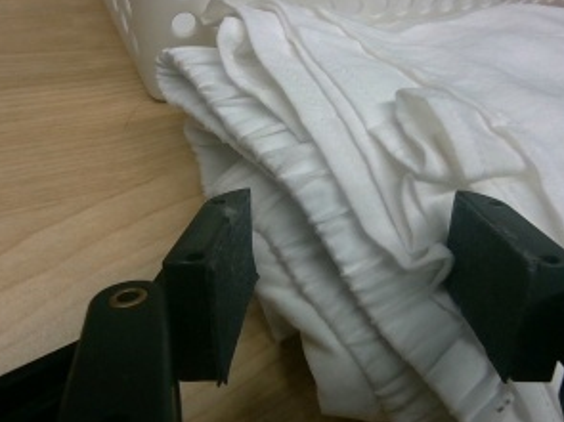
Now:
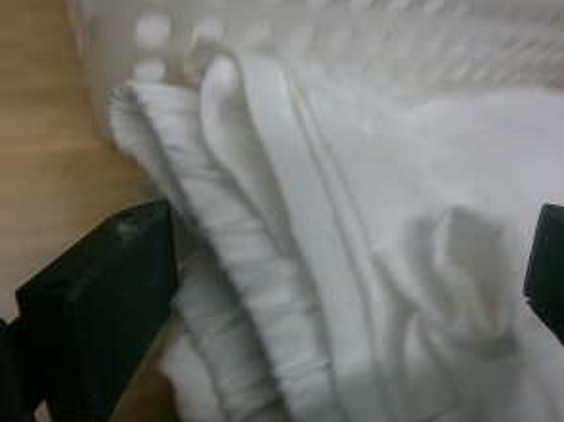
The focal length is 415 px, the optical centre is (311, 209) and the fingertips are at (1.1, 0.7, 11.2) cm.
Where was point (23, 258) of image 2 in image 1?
[105, 188]
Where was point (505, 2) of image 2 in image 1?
out of view
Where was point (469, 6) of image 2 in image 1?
out of view
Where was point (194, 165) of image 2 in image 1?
[225, 97]
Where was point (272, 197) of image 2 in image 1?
[285, 104]
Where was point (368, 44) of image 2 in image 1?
out of view
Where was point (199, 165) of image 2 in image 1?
[230, 96]
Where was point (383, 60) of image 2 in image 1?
out of view
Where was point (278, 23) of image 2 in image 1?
out of view
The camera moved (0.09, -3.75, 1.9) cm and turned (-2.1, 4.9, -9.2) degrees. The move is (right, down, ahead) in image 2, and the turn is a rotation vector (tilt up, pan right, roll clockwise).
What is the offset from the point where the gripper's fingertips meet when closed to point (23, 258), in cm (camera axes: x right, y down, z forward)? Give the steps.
Match in image 1: (105, 188)
Lens distortion: small
With the camera's turn undone = (105, 188) rotated by (2.1, -4.9, 9.2) degrees = (66, 134)
Disparity in y = 134 - 258 = -124 px
Pixels from centre = 134 - 209 = -75 px
Depth = (focal length * move down - pixels from centre * move ahead) / disparity = (415 * (-3.75) - (-75) * 1.9) / (-124) = (-1556.25 - (-142.5)) / (-124) = -1413.75 / (-124) = 11.4 cm
Right of the camera = (x - centre x) * depth / focal length = (23 - 311) * 11.4 / 415 = -7.9 cm
Down from the camera = (y - centre y) * depth / focal length = (258 - 209) * 11.4 / 415 = 1.3 cm
Offset = (right, down, depth) - fingertips = (-7.9, 1.3, 11.4) - (1.1, 0.7, 11.2) = (-9.0, 0.6, 0.2) cm
Between the fingers? no
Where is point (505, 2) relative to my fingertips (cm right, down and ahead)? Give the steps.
Match in image 1: out of view, so can't triangulate
Depth ≈ 15.4 cm
Right of the camera ≈ 7.3 cm
Down from the camera ≈ -7.8 cm
Offset = (right, down, depth) - fingertips = (7.3, -7.8, 15.4) - (1.1, 0.7, 11.2) = (6.2, -8.5, 4.2) cm
Between the fingers? no
